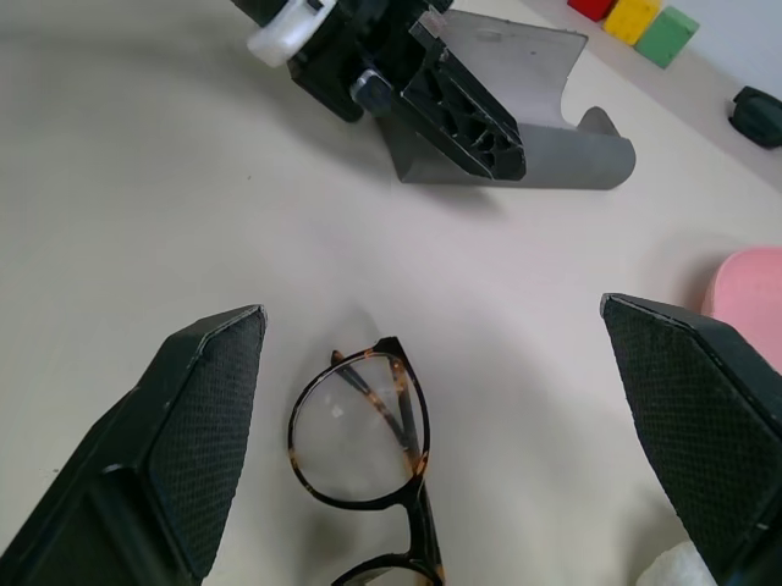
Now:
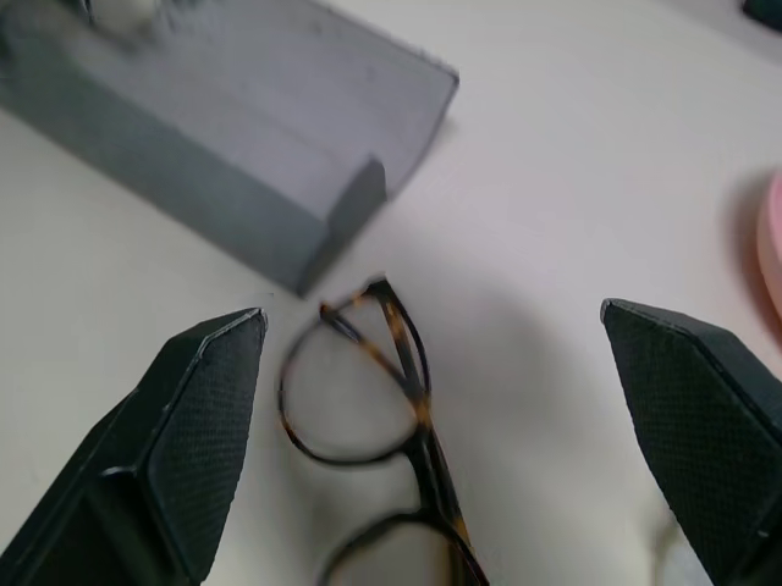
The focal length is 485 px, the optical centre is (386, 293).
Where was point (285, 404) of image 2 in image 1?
[293, 442]
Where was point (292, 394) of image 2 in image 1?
[301, 435]
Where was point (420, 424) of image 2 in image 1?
[416, 477]
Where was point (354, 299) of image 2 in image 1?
[365, 352]
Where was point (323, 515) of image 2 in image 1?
[320, 553]
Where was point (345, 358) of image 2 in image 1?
[351, 406]
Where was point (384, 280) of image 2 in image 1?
[392, 336]
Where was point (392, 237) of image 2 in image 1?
[402, 297]
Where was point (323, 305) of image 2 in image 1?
[335, 354]
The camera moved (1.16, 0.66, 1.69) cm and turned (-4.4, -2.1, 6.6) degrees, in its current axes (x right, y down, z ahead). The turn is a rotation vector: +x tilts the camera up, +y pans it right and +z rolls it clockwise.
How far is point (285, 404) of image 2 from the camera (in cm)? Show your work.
Match in image 1: (293, 442)
Lens distortion: small
With the camera's turn undone = (293, 442) rotated by (4.4, 2.1, -6.6) degrees = (328, 410)
Shift in x = 328 − 285 = 43 px
Pixels from centre = 328 − 386 = -58 px
Depth = (focal length × move right − pixels from centre × move ahead) ÷ shift = (485 × 1.16 − (-58) × 1.69) ÷ 43 = (562.6 − (-98.02)) ÷ 43 = 660.62 ÷ 43 = 15.4 cm
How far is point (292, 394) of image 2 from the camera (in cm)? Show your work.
Match in image 1: (301, 435)
Lens distortion: small
With the camera's turn undone = (301, 435) rotated by (4.4, 2.1, -6.6) degrees = (335, 402)
Shift in x = 335 − 292 = 43 px
Pixels from centre = 335 − 386 = -51 px
Depth = (focal length × move right − pixels from centre × move ahead) ÷ shift = (485 × 1.16 − (-51) × 1.69) ÷ 43 = (562.6 − (-86.19)) ÷ 43 = 648.79 ÷ 43 = 15.1 cm
